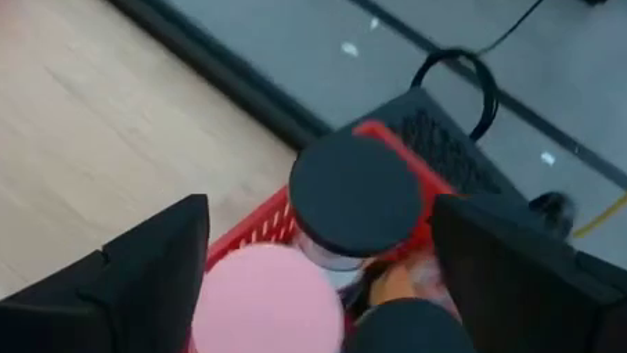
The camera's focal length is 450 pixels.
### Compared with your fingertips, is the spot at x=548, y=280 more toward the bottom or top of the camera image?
bottom

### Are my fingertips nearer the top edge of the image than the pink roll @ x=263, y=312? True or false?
true

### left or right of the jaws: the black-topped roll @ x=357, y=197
right

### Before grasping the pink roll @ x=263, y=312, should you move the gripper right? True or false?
false

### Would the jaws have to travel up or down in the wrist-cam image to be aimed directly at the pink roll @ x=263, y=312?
down

